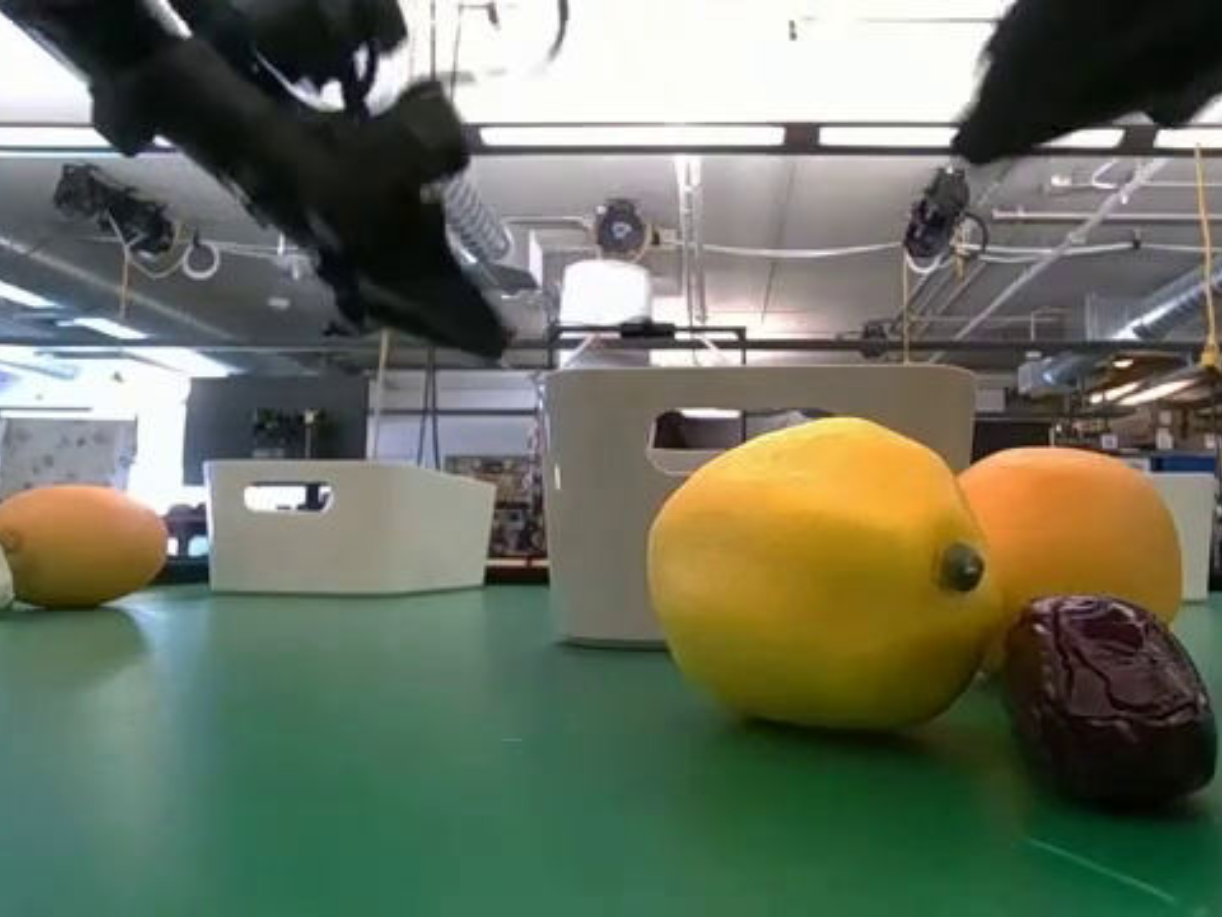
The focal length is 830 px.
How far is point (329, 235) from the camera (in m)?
0.355
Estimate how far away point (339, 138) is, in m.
0.346
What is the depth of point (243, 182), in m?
0.397
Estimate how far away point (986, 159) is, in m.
0.183
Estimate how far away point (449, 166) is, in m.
0.469
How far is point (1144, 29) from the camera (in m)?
0.144
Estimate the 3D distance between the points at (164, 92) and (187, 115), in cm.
1.4
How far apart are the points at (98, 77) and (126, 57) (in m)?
0.023
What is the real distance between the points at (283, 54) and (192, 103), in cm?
5.2
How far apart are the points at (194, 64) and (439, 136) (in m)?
0.112
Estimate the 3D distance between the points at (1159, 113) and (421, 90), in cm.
34.6
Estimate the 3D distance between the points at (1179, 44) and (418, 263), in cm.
33.6
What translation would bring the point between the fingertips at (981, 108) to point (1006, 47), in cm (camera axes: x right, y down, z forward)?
-0.3, -0.2, -2.1
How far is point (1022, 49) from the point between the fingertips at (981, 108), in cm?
2.2
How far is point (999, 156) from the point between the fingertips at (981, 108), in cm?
2.2
